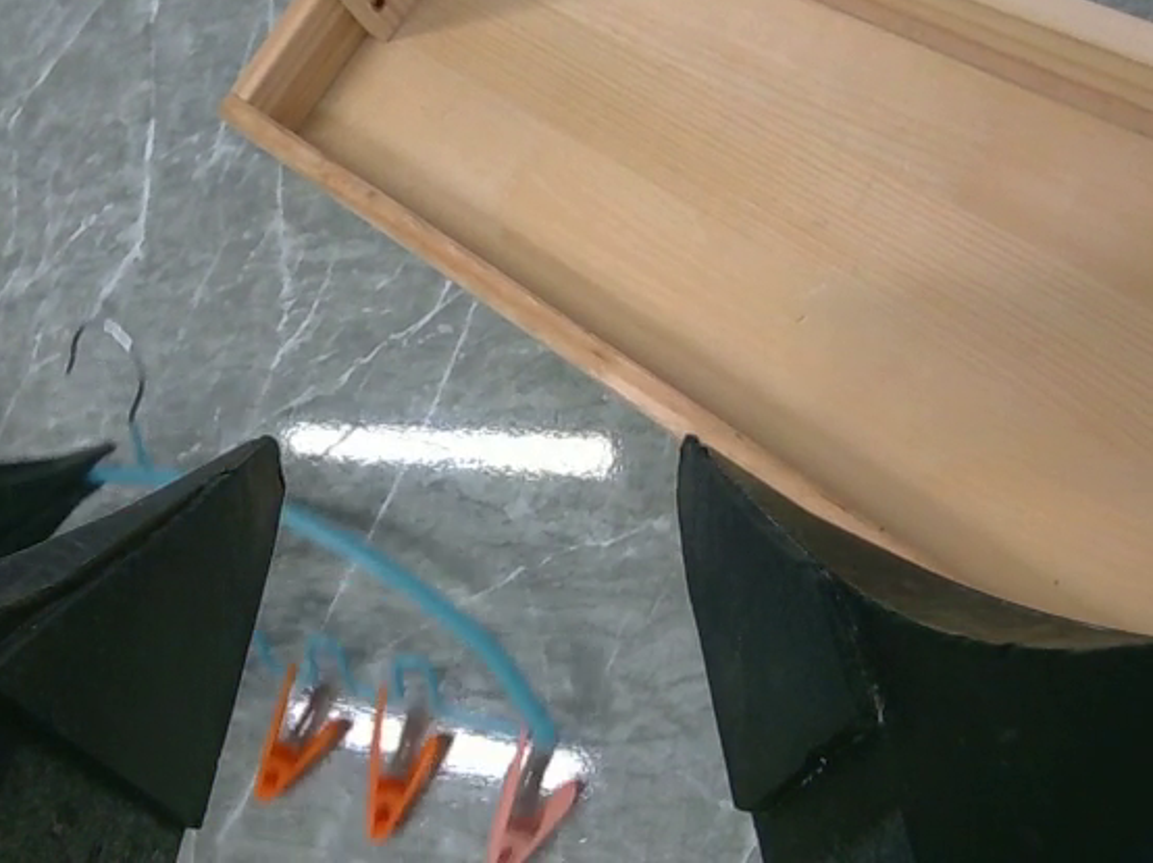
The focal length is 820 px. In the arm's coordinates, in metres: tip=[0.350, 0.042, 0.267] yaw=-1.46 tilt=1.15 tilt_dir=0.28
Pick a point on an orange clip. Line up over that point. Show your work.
Orange clip: pixel (290, 753)
Where the gripper would land: (694, 523)
Error right in the picture ≈ -0.216 m
Error up in the picture ≈ -0.115 m
Picture right, in the arm's axes = (cos(yaw), sin(yaw)) = (cos(-1.46), sin(-1.46)) = (0.111, -0.994)
Picture up, in the arm's axes = (-sin(yaw), cos(yaw)) = (0.994, 0.111)
Move = error right * picture right + error up * picture up = -0.216 * (0.111, -0.994) + (-0.115) * (0.994, 0.111) = (-0.138, 0.202) m
New position = tip + move = (0.350, 0.042) + (-0.138, 0.202) = (0.212, 0.244) m
Distance to move = sqrt((-0.138)^2 + 0.202^2) = 0.245 m
Already lined up (within 0.02 m)? 0.245 >= 0.02, so no
